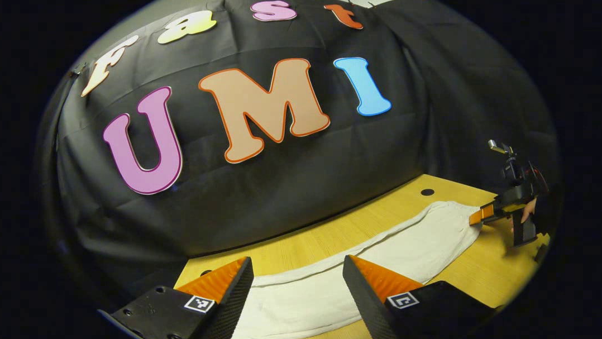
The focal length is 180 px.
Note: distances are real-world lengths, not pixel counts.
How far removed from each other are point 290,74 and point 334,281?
0.636 metres

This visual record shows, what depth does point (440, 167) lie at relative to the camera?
2.317ft

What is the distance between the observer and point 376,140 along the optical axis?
1.965ft

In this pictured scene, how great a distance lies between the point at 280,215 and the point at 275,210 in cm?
3.0

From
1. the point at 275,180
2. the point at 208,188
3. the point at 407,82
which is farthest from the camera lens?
the point at 407,82

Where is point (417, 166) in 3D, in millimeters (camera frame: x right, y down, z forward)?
(517, -24, 676)

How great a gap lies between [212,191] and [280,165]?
8.43 inches

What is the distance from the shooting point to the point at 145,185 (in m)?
0.368

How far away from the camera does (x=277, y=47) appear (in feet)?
1.488

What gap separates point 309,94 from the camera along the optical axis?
1.685 ft

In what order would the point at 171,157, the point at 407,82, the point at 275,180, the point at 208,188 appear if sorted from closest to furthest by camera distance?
the point at 171,157 < the point at 208,188 < the point at 275,180 < the point at 407,82

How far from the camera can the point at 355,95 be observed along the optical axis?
571 mm

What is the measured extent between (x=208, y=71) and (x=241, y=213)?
494mm

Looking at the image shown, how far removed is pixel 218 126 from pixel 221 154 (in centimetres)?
8.7

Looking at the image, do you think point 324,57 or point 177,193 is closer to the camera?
point 177,193

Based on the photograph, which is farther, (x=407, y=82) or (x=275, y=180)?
(x=407, y=82)

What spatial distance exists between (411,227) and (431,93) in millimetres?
763

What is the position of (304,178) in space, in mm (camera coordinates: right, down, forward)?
(10, 33, 548)

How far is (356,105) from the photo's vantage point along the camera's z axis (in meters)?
0.575

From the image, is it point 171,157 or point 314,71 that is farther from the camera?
point 314,71

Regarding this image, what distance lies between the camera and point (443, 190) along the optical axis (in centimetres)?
52.7

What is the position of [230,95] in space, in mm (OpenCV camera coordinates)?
(-187, -231, 422)

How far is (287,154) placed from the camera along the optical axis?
1.711 ft
